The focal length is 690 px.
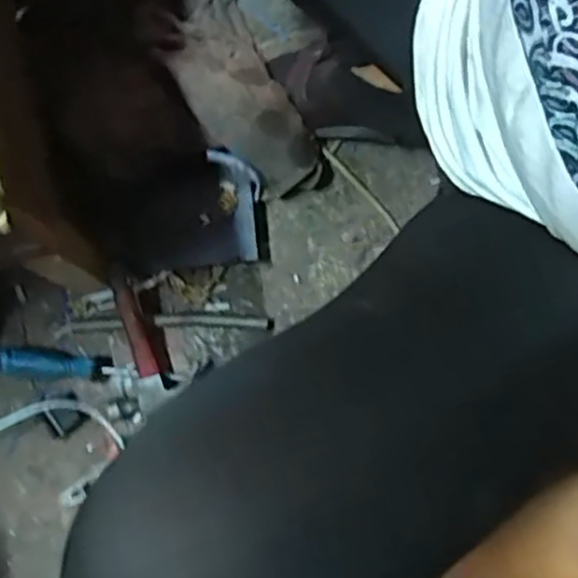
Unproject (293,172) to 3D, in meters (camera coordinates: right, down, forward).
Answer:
(0.005, -0.122, 0.710)

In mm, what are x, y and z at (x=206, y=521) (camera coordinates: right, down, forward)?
(-31, 88, 264)

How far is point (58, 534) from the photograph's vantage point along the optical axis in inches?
27.52

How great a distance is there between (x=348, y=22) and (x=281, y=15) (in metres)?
0.221

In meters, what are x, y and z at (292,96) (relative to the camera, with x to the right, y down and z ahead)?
(0.004, -0.206, 0.727)

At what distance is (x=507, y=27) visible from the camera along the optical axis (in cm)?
34.2

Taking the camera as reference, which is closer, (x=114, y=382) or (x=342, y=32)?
(x=342, y=32)

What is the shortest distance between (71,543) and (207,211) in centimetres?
50.9

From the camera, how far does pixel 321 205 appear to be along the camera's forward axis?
75.5 cm

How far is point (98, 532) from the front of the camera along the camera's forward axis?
0.256 metres

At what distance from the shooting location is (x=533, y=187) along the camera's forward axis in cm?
35.7

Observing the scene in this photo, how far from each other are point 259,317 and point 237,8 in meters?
0.361

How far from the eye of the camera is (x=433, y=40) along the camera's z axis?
0.433 meters

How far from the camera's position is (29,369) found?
70.0 cm

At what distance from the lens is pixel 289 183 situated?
2.357 ft

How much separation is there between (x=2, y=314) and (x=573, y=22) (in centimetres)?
62.7

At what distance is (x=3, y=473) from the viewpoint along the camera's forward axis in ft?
2.325

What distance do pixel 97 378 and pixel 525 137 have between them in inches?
20.25

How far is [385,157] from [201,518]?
568 millimetres
